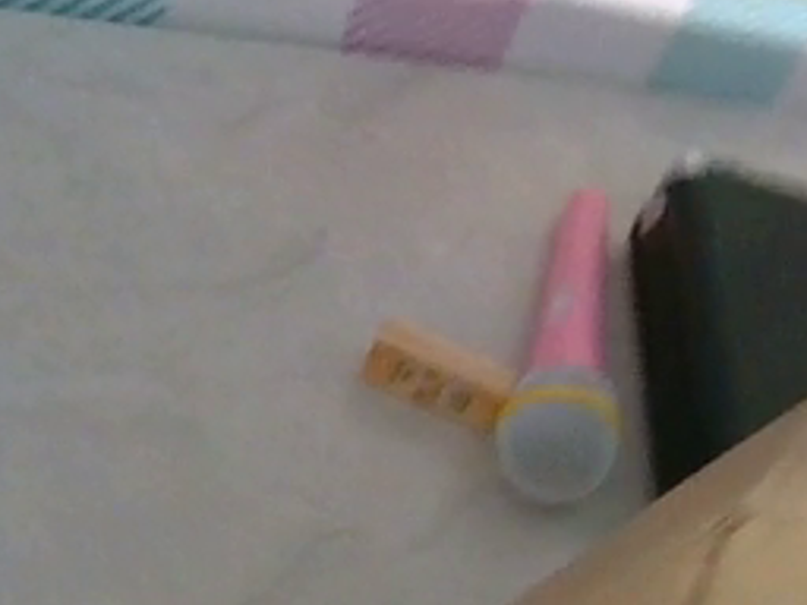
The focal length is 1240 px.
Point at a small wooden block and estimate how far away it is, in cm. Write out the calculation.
Location: (414, 367)
Endpoints: (373, 347), (503, 404)
Apparent size = sqrt((503 - 373)^2 + (404 - 347)^2) = 142 px
Actual size: about 5.8 cm
Distance from the camera = focal length * actual size / apparent size = 1240 * 5.8 / 142 = 50.6 cm
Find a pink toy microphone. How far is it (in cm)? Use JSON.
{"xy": [562, 417], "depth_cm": 49.7}
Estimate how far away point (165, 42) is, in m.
0.583
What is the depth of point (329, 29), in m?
0.617
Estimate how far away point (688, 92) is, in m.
0.711
